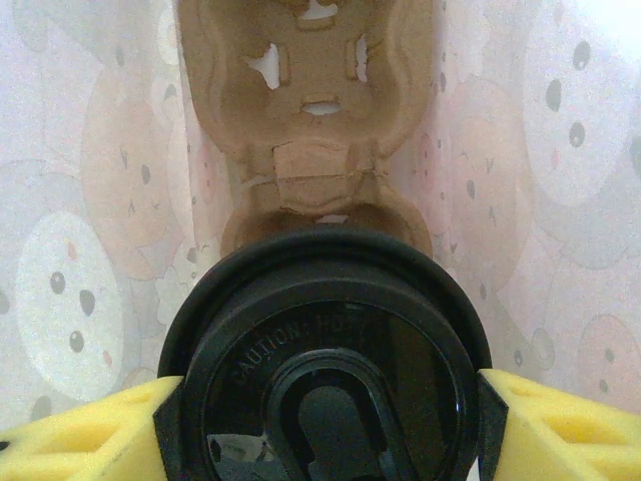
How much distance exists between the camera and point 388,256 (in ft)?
0.305

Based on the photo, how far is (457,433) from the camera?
86 millimetres

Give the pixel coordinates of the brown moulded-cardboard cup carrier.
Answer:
(315, 90)

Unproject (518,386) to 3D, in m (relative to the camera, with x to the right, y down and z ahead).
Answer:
(0.041, 0.030, 0.080)

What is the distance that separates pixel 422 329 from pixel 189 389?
51 millimetres

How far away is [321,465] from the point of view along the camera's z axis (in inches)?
3.28

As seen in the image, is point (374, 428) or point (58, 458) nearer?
point (58, 458)

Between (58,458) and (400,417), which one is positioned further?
(400,417)

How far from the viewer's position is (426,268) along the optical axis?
0.308 ft

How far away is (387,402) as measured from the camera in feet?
0.272

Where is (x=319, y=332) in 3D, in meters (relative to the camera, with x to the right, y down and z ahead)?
(-0.001, 0.019, 0.083)

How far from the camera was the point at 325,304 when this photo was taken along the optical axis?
0.082 metres

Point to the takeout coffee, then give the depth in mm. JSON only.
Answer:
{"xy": [327, 371], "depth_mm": 82}

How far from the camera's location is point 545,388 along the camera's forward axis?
0.258 feet

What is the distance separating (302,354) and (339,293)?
1.5 cm

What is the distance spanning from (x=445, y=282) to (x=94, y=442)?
0.263 feet

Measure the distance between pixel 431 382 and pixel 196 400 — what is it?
0.050 m

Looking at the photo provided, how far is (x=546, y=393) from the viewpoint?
7.7cm
